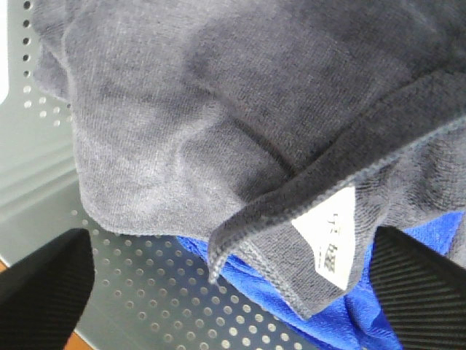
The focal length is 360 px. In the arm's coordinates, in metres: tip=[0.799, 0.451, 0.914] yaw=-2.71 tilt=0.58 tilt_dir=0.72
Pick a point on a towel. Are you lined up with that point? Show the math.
Towel: pixel (219, 109)
Spot straight below the gripper: (248, 234)
Gap right in the image ≈ -0.043 m
Gap up in the image ≈ 0.023 m
Image right, in the arm's axes = (cos(yaw), sin(yaw)) = (cos(-2.71), sin(-2.71)) = (-0.908, -0.418)
Image up, in the arm's axes = (-sin(yaw), cos(yaw)) = (0.418, -0.908)
Move = gap right * image right + gap up * image up = -0.043 * (-0.908, -0.418) + 0.023 * (0.418, -0.908) = (0.049, -0.003) m
Goal = tip + move = (0.799, 0.451) + (0.049, -0.003) = (0.848, 0.448) m
Length of the move = sqrt(0.049^2 + (-0.003)^2) = 0.049 m
Lined up (within 0.02 m)? 0.049 >= 0.02, so no
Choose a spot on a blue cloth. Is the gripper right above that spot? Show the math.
Blue cloth: pixel (364, 321)
Spot straight below the gripper: (248, 234)
Gap right in the image ≈ 0.043 m
Gap up in the image ≈ -0.130 m
Image right, in the arm's axes = (cos(yaw), sin(yaw)) = (cos(-2.71), sin(-2.71)) = (-0.908, -0.418)
Image up, in the arm's axes = (-sin(yaw), cos(yaw)) = (0.418, -0.908)
Move = gap right * image right + gap up * image up = 0.043 * (-0.908, -0.418) + (-0.130) * (0.418, -0.908) = (-0.093, 0.100) m
Goal = tip + move = (0.799, 0.451) + (-0.093, 0.100) = (0.706, 0.551) m
Length of the move = sqrt((-0.093)^2 + 0.100^2) = 0.137 m
Lined up (within 0.02 m)? 0.137 >= 0.02, so no
